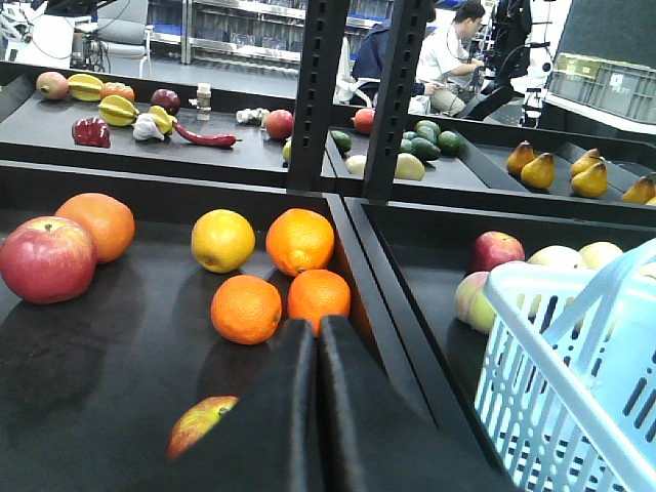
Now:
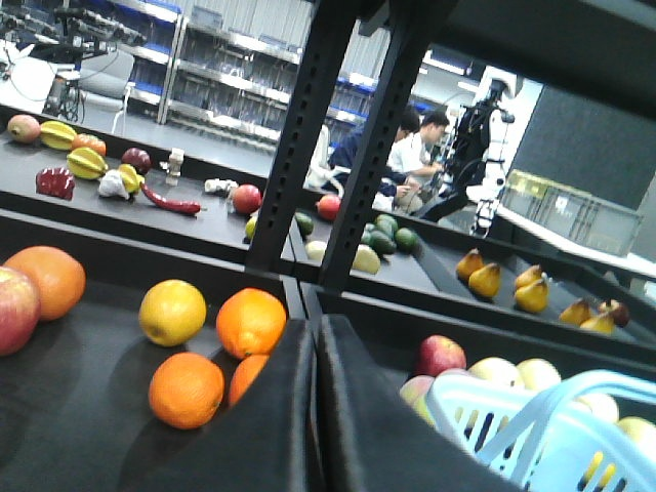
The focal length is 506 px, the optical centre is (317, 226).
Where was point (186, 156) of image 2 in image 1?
[212, 89]
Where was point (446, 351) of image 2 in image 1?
[502, 245]
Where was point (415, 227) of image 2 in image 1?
[459, 128]
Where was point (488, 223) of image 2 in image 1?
[537, 114]
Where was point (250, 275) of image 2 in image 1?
[293, 196]
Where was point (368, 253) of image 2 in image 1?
[411, 161]
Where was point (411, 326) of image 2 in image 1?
[463, 226]
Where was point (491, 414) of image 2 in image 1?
[555, 297]
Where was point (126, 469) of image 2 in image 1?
[201, 386]
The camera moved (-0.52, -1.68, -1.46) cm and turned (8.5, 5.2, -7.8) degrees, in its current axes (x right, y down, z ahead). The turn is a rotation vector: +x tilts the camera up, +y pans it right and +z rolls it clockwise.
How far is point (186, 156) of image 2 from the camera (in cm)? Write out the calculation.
Match in image 1: (212, 89)
Lens distortion: small
With the camera's turn undone = (212, 89) rotated by (-8.5, -5.2, 7.8) degrees = (182, 149)
Shift in y = 149 - 156 = -7 px, too small to triangulate
Estimated depth ≈ 152.6 cm
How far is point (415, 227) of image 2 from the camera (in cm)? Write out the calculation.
Match in image 1: (459, 128)
Lens distortion: small
With the camera's turn undone = (459, 128) rotated by (-8.5, -5.2, 7.8) degrees = (415, 222)
Shift in y = 222 - 227 = -5 px, too small to triangulate
Estimated depth ≈ 168.5 cm
